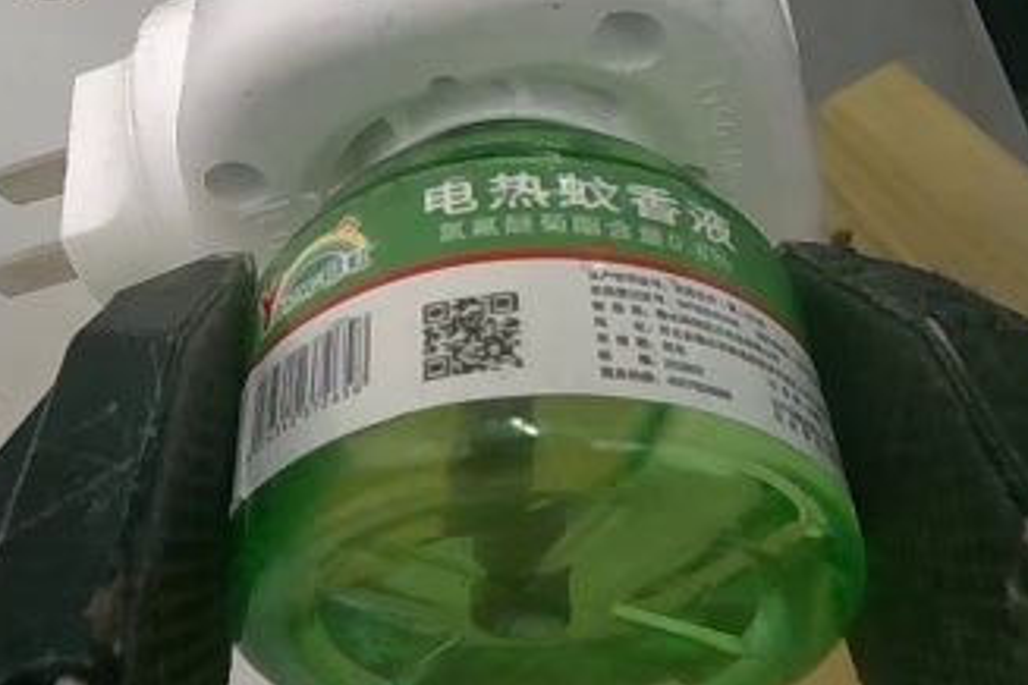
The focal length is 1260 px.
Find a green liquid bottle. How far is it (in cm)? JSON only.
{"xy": [523, 466], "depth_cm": 6.9}
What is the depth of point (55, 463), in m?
0.068
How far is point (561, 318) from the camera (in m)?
0.072
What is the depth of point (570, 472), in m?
0.069
